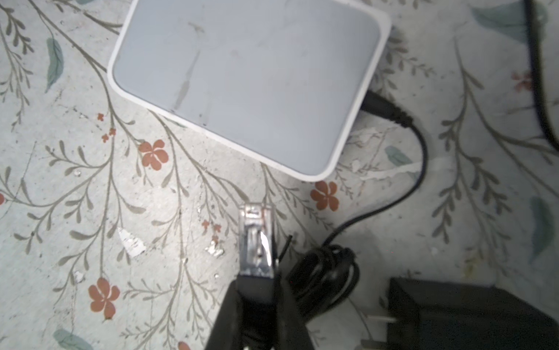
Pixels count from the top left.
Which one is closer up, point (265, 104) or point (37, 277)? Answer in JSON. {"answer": "point (265, 104)"}
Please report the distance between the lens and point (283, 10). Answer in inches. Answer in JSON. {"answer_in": 4}
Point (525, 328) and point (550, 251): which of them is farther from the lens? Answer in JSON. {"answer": "point (550, 251)"}
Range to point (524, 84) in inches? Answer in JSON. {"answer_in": 5}
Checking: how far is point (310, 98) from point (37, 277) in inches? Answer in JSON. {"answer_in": 6}
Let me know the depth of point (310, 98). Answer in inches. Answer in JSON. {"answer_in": 4}
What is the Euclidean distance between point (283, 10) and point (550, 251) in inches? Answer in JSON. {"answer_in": 6}
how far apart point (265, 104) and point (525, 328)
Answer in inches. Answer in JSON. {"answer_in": 5}
